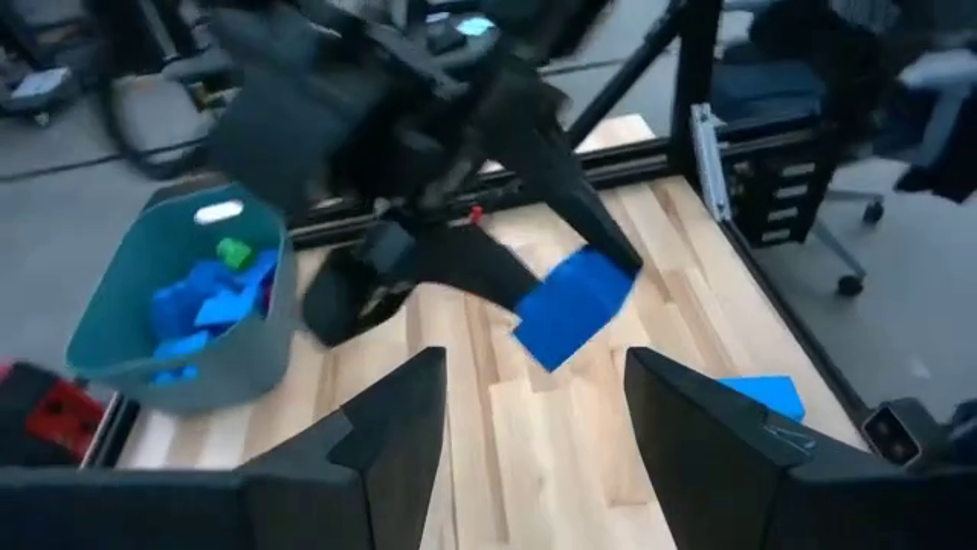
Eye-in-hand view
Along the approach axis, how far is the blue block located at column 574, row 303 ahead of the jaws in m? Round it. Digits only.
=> 0.05
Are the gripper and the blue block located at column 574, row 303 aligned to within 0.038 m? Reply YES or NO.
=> YES.
